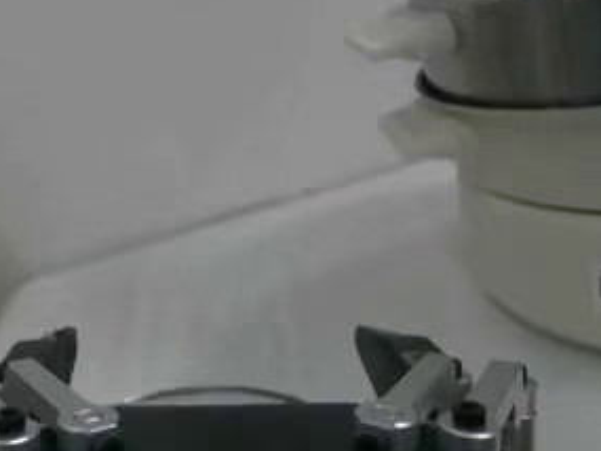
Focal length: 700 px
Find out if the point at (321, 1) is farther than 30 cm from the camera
Yes.
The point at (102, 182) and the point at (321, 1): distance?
Approx. 29.9 cm.
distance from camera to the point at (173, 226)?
Approx. 76.8 cm.
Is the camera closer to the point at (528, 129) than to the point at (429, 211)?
Yes.
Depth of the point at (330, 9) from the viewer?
Approx. 70.6 cm.
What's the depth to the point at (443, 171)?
Approx. 73.4 cm.
